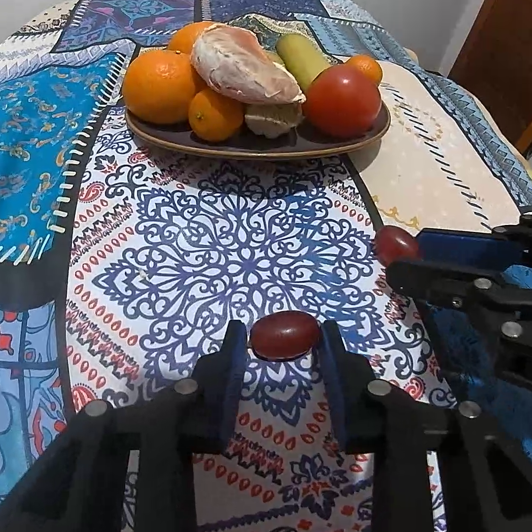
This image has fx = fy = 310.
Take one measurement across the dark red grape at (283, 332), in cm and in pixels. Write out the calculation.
True size: about 2.0 cm
Opposite edges: (279, 312), (290, 360)
Apparent size = sqrt((290 - 279)^2 + (360 - 312)^2) = 49 px
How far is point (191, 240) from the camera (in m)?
0.146
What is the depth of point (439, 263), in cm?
11.8
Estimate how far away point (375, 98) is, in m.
0.166
